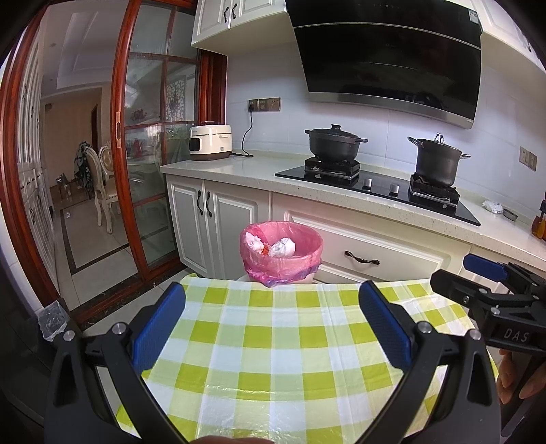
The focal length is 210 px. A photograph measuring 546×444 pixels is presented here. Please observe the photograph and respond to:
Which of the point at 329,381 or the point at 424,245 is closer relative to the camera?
the point at 329,381

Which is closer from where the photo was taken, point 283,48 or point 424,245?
point 424,245

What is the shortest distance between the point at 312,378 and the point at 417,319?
0.31 m

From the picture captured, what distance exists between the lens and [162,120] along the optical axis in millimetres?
1165

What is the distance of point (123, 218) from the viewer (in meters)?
1.09

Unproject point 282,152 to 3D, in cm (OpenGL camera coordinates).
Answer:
(6.4, 47.2, -131.9)

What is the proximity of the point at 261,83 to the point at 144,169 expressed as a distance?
966 millimetres

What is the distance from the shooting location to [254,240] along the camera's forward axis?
646mm

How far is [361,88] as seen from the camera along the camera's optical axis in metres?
0.81

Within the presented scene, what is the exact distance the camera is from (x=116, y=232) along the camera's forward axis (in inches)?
77.90

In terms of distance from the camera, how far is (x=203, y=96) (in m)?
1.32

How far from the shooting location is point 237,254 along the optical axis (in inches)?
40.14

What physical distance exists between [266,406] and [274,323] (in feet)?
0.63

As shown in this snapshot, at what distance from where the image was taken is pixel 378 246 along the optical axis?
623 mm

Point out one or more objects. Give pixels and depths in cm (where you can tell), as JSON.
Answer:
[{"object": "bin", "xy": [282, 253]}, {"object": "tabletop", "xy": [273, 345], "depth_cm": 36.8}]

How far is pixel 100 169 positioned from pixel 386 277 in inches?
103.09

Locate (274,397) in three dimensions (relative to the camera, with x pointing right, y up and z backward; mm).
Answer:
(3, -287, -264)

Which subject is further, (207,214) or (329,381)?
(207,214)
